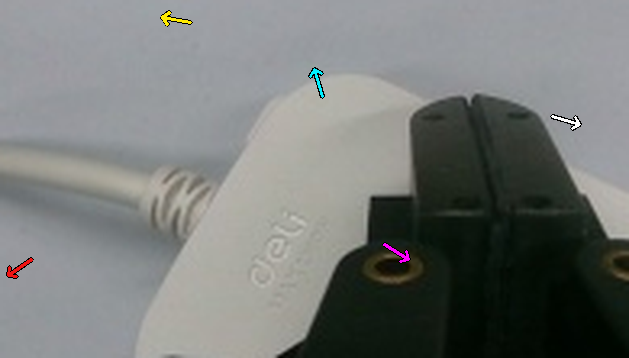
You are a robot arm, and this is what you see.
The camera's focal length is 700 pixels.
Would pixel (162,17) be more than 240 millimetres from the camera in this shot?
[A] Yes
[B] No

B

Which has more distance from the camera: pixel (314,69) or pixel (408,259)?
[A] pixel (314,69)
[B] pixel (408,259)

A

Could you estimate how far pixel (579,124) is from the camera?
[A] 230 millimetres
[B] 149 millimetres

B

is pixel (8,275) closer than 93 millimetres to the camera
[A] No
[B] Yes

A

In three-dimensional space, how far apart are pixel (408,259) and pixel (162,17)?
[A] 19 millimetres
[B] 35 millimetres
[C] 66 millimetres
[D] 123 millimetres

D

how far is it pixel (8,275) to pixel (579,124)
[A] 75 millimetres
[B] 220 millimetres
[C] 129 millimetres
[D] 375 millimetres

C

